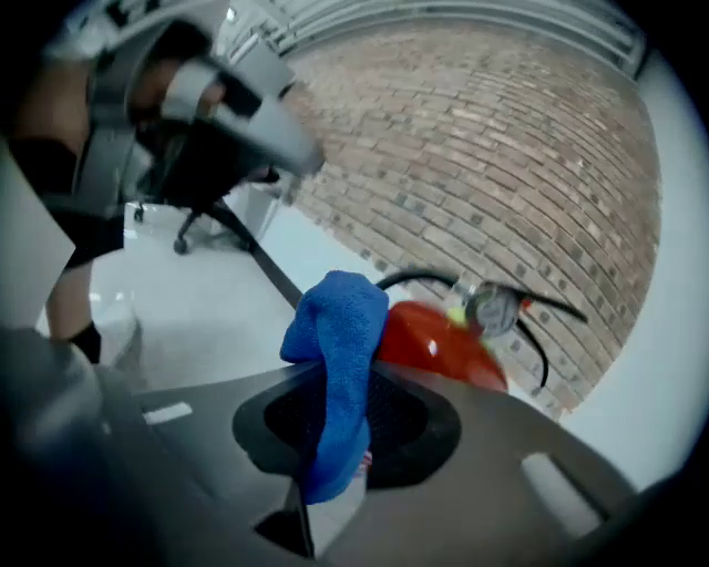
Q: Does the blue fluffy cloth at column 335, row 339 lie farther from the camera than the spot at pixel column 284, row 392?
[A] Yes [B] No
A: A
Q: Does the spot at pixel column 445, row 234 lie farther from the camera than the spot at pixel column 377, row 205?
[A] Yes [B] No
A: B
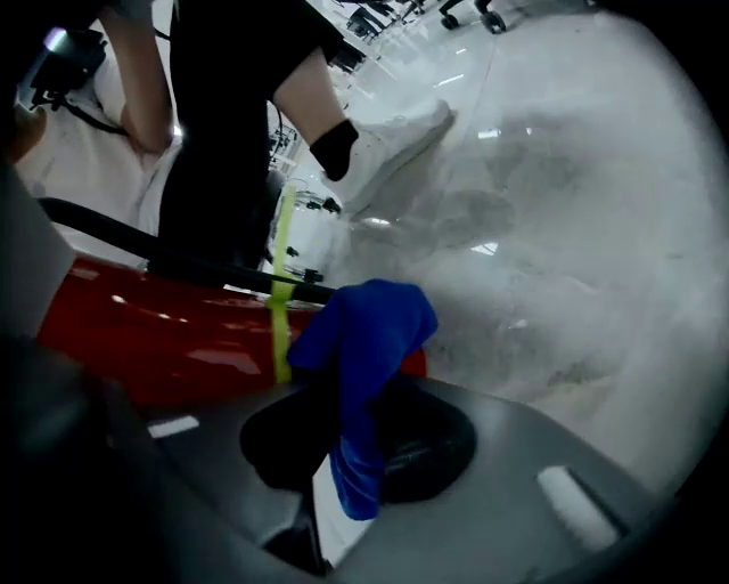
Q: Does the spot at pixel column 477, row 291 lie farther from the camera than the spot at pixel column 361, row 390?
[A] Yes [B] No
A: A
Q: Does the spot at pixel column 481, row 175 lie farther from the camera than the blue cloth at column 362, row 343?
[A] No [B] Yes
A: B
